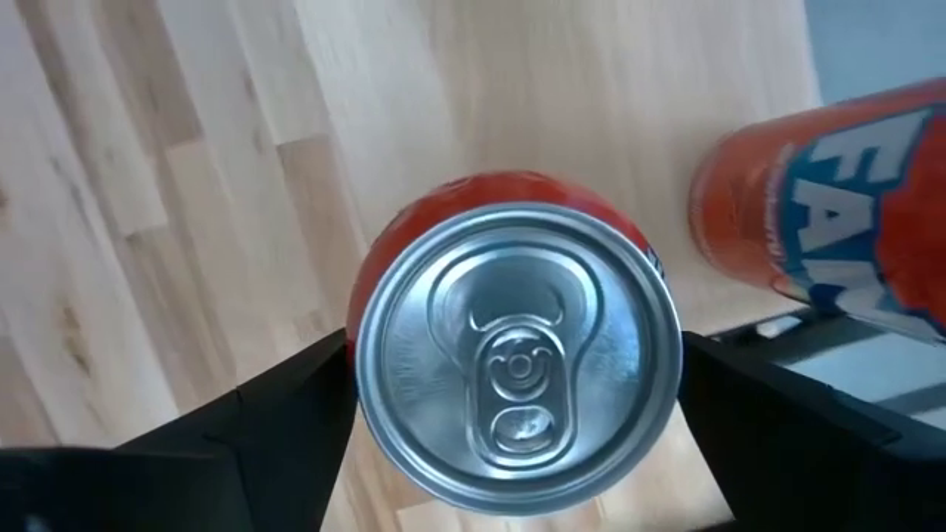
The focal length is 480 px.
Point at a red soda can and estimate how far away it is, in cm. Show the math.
Pixel: (518, 348)
Edge pixels: (359, 394), (666, 292)
Apparent size = √((666 − 359)² + (394 − 292)²) = 324 px
True size ≈ 5.8 cm
Distance = focal length × true size ÷ apparent size = 480 × 5.8 ÷ 324 = 8.6 cm
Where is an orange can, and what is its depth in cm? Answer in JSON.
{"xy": [819, 189], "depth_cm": 11.8}
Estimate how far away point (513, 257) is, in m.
0.085
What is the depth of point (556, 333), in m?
0.087
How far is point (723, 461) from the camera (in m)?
0.088
